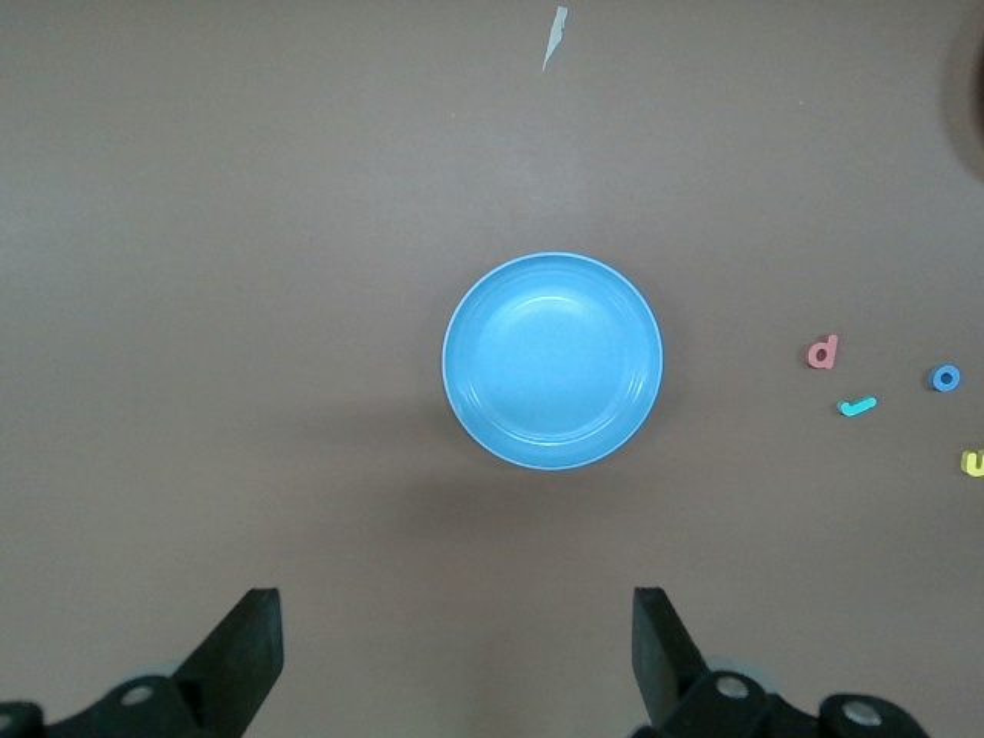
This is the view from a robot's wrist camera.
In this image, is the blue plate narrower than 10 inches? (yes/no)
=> Yes.
